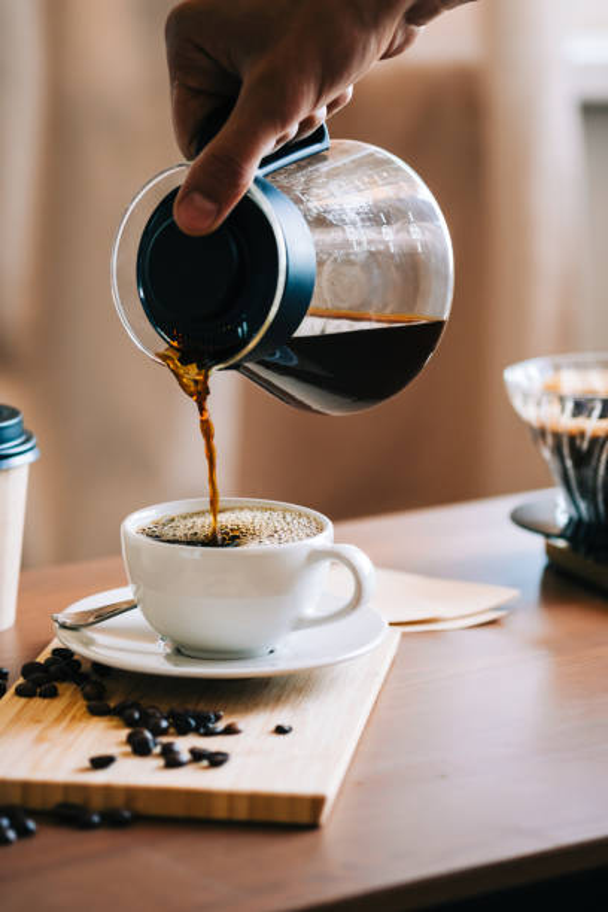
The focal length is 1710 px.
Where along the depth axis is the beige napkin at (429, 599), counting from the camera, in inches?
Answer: 35.2 inches.
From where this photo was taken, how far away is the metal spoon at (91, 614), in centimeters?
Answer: 80.9 centimeters.
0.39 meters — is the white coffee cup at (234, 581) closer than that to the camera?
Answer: No.
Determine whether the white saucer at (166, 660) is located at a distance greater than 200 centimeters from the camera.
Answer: No.
